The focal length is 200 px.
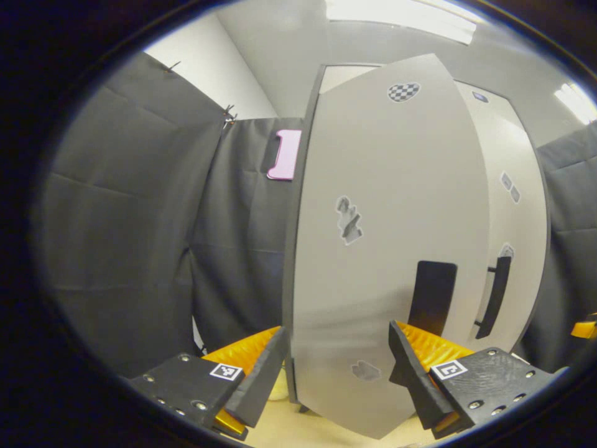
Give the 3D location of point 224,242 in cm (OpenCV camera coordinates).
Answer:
(-34.9, 9.7, 88.7)

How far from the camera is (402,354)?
0.086 m

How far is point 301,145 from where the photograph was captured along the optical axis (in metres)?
0.346

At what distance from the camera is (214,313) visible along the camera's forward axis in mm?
810

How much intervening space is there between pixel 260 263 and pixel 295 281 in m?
0.560

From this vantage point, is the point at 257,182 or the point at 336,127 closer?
the point at 336,127

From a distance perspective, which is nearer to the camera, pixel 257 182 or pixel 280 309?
pixel 280 309

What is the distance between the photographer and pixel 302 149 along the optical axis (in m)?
0.344

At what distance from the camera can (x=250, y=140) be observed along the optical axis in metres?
1.024

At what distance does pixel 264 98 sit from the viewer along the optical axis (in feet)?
7.005

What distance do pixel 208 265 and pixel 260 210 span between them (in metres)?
0.393

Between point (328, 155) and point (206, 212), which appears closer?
point (328, 155)

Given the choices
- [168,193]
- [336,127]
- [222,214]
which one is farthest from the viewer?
[222,214]

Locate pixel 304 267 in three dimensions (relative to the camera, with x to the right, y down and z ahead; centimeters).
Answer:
(0.8, 8.1, 31.6)

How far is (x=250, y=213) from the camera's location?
36.04 inches

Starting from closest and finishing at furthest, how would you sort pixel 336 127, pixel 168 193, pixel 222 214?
1. pixel 336 127
2. pixel 168 193
3. pixel 222 214

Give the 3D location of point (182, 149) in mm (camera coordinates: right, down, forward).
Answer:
(-607, -419, 815)

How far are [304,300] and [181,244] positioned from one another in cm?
76.6

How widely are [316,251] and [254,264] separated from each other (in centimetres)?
62.0

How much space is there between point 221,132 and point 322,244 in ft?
3.805

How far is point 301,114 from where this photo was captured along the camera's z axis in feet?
8.307

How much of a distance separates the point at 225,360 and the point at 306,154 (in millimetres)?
352

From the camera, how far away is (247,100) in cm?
182.0
